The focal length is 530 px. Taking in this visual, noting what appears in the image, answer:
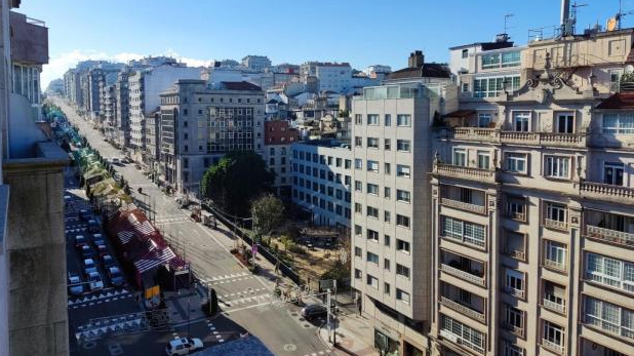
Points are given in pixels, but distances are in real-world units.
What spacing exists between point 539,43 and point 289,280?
36.4 m

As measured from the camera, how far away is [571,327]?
2932cm

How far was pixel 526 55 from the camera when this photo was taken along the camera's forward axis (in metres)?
39.8

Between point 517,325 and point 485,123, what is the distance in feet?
47.5

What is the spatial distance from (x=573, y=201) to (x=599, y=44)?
13.4 meters

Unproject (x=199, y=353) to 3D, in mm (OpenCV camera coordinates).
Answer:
(-3499, 5226, 15849)

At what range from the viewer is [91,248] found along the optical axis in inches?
2744

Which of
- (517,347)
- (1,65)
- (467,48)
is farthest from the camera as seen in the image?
(467,48)

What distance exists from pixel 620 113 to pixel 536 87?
5019 millimetres

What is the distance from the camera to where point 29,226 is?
9.81 metres

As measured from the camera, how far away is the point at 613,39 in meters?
34.9

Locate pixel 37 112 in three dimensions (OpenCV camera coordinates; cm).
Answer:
(-1249, -293, 2368)

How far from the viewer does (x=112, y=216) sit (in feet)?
252

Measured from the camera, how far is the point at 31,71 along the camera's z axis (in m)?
22.5

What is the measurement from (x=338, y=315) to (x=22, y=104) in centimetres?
4263

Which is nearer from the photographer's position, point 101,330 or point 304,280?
point 101,330

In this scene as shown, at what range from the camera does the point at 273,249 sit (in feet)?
232

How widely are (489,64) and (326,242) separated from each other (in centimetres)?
4026

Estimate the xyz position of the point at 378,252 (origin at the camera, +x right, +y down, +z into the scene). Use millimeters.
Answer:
(4910, 6023, 42840)

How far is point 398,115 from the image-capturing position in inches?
1577

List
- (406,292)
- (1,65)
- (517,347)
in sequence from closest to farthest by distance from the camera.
(1,65) → (517,347) → (406,292)

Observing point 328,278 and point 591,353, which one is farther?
point 328,278
